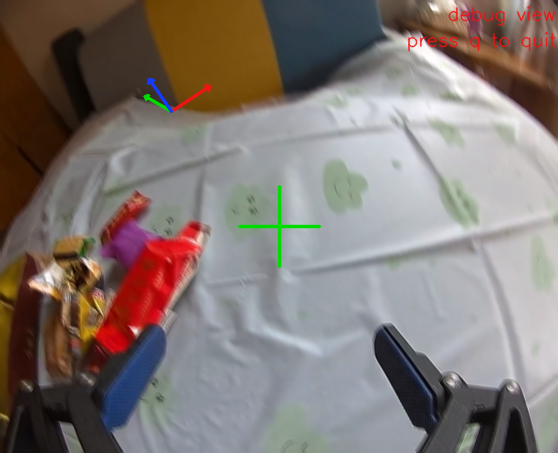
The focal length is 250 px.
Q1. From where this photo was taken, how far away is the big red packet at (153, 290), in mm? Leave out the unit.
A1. 173

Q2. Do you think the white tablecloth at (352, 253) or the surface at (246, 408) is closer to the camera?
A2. surface at (246, 408)

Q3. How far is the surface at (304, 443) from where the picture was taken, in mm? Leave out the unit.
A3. 116

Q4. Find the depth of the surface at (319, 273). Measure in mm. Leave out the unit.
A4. 189

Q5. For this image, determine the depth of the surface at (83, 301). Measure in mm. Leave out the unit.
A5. 162

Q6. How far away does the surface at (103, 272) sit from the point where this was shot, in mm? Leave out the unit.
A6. 227

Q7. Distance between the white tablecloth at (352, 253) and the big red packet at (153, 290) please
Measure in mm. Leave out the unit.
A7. 160

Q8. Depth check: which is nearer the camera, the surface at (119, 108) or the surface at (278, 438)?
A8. surface at (278, 438)

